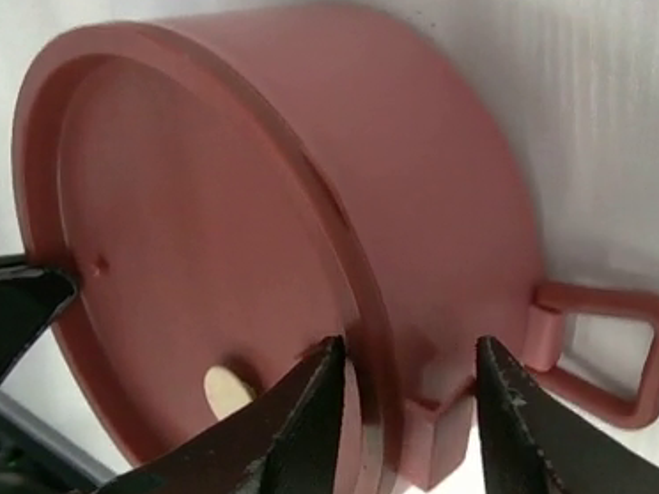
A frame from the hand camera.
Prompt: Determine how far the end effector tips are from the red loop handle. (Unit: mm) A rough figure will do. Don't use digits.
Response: forty-eight millimetres

